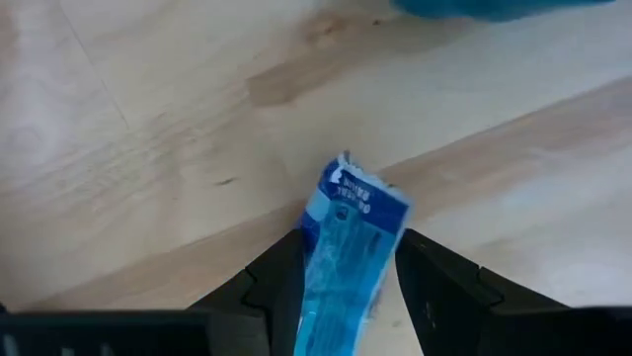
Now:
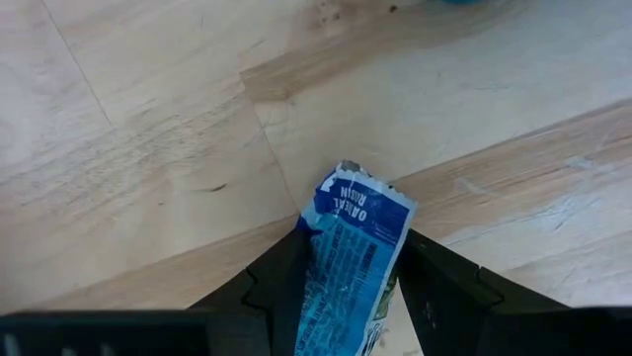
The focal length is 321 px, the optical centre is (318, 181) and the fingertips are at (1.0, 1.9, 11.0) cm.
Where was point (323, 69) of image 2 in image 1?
[318, 76]
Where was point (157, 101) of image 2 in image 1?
[170, 106]
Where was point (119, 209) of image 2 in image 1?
[137, 203]
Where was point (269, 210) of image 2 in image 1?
[272, 198]
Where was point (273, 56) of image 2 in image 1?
[273, 65]
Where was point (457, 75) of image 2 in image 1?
[434, 79]
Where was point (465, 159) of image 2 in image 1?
[442, 151]
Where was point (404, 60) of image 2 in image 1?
[388, 66]
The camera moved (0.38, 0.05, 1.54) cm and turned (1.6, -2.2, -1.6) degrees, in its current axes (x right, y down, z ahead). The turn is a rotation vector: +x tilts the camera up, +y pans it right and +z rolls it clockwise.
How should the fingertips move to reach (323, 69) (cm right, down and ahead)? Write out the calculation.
Match in image 1: (318, 76)
Lens distortion: small
With the camera's turn undone = (318, 76) rotated by (-1.6, 2.2, 1.6) degrees = (333, 86)
Parallax in y = 86 − 69 = 17 px
Pixels from centre = 86 − 181 = -95 px
Depth = (focal length × move down − pixels from centre × move ahead) ÷ parallax = (321 × 0.05 − (-95) × 1.54) ÷ 17 = (16.05 − (-146.3)) ÷ 17 = 162.35 ÷ 17 = 9.5 cm
Right of the camera = (x − centre x) × depth ÷ focal length = (323 − 318) × 9.5 ÷ 321 = 0.1 cm
Down from the camera = (y − centre y) × depth ÷ focal length = (69 − 181) × 9.5 ÷ 321 = -3.3 cm
Offset = (right, down, depth) − fingertips = (0.1, -3.3, 9.5) − (1.0, 1.9, 11.0) = (-0.9, -5.2, -1.5) cm
Between the fingers? no
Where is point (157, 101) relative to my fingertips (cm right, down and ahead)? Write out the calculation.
Match in image 1: (170, 106)
Lens distortion: small
With the camera's turn undone = (170, 106) rotated by (-1.6, 2.2, 1.6) degrees = (188, 113)
Parallax in x = 188 − 157 = 31 px
Pixels from centre = 188 − 318 = -130 px
Depth = (focal length × move right − pixels from centre × move ahead) ÷ parallax = (321 × 0.38 − (-130) × 1.54) ÷ 31 = (121.98 − (-200.2)) ÷ 31 = 322.18 ÷ 31 = 10.4 cm
Right of the camera = (x − centre x) × depth ÷ focal length = (157 − 318) × 10.4 ÷ 321 = -5.2 cm
Down from the camera = (y − centre y) × depth ÷ focal length = (101 − 181) × 10.4 ÷ 321 = -2.6 cm
Offset = (right, down, depth) − fingertips = (-5.2, -2.6, 10.4) − (1.0, 1.9, 11.0) = (-6.2, -4.5, -0.6) cm
Between the fingers? no
